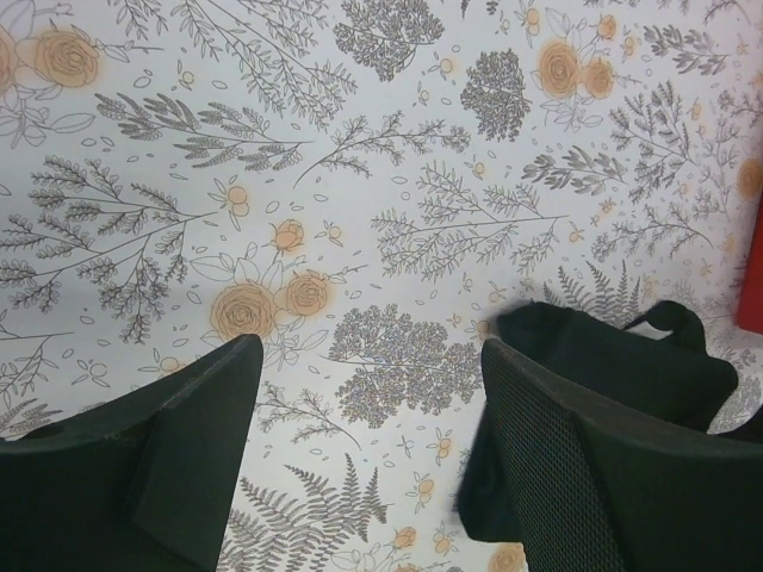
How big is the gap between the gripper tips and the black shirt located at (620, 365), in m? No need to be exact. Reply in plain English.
The distance from the fingertips to the black shirt located at (620, 365) is 0.29 m.
